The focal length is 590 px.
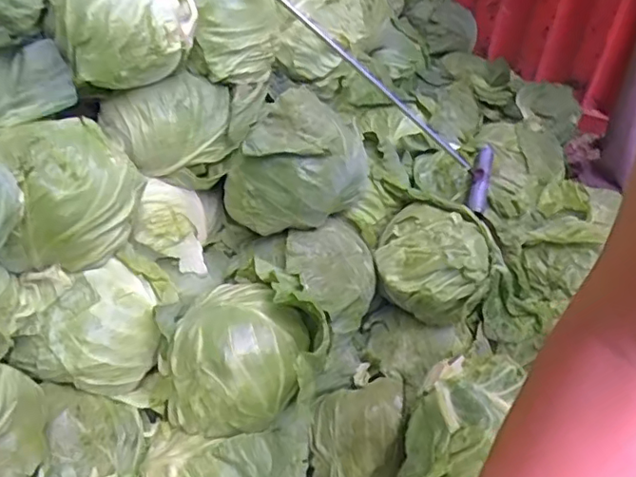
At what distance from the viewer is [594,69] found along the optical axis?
1.426 meters

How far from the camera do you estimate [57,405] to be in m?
0.616

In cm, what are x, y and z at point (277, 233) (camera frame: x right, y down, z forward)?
(-5.3, -0.7, 77.0)

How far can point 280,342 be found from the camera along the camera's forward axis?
669mm

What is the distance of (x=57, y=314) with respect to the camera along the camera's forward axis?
630 mm

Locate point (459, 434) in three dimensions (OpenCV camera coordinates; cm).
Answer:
(14.2, 19.6, 58.7)

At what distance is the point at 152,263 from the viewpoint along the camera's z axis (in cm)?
73.7

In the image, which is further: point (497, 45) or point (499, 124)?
point (497, 45)

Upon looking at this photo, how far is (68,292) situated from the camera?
63.5cm

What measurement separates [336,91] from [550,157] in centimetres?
43.9

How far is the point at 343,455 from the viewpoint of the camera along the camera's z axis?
0.733 m

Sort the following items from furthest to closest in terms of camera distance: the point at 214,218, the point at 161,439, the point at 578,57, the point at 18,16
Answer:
the point at 578,57, the point at 214,218, the point at 161,439, the point at 18,16

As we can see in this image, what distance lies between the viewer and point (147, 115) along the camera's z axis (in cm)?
69.9

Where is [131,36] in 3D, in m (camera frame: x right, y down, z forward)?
(-0.192, -0.208, 0.613)

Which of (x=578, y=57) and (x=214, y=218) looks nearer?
(x=214, y=218)

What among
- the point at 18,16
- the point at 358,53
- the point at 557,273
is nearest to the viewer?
the point at 18,16

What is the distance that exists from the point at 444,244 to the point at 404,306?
103 millimetres

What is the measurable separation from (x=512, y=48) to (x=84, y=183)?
121.2 cm

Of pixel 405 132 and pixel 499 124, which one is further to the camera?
pixel 499 124

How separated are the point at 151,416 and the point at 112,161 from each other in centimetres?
29.9

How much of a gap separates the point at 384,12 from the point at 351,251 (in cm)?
50.2

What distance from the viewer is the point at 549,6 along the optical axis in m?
1.412

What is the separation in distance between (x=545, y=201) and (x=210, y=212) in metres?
0.577
